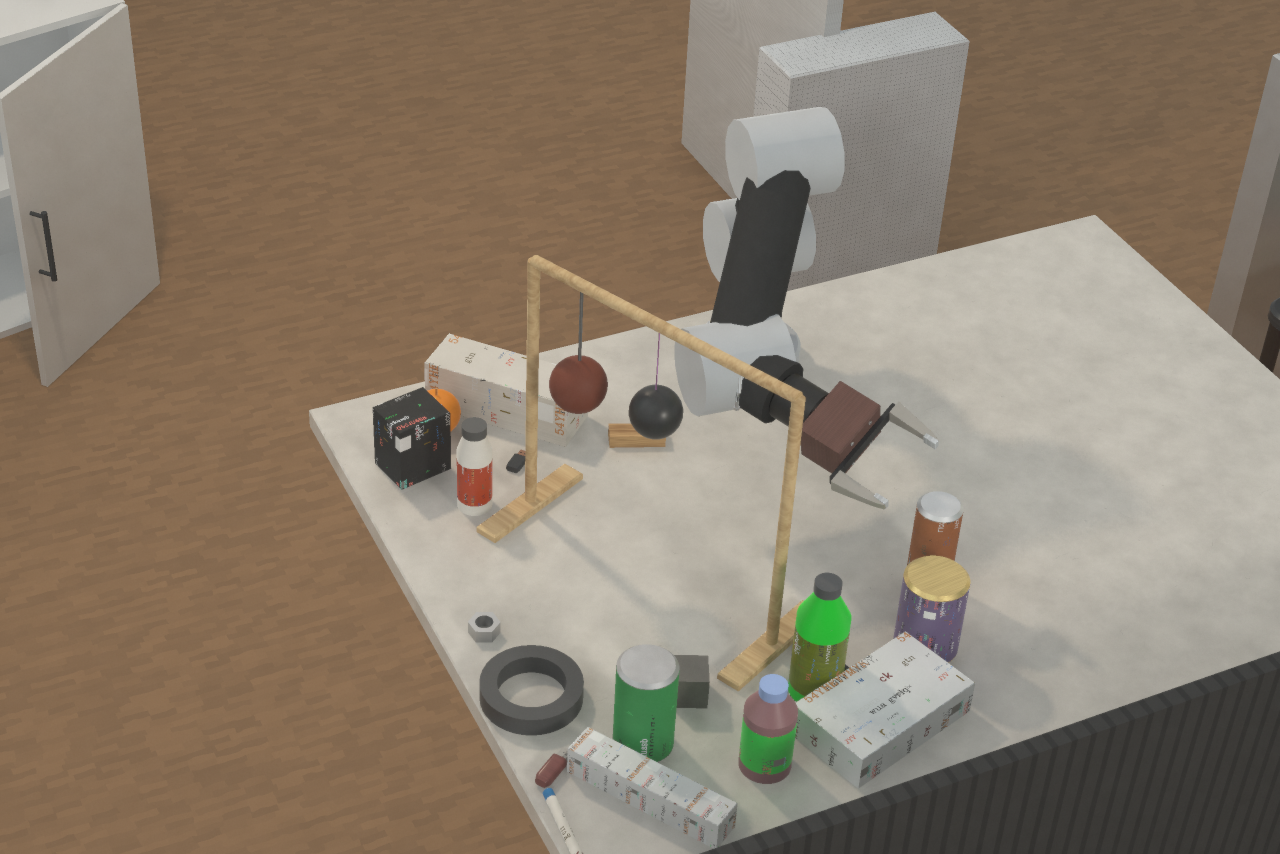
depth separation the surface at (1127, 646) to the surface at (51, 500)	1.37m
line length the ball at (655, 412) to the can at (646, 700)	0.32m
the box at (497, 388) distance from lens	2.72m
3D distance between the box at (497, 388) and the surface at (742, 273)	0.37m
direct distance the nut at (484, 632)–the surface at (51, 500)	1.67m
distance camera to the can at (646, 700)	2.26m
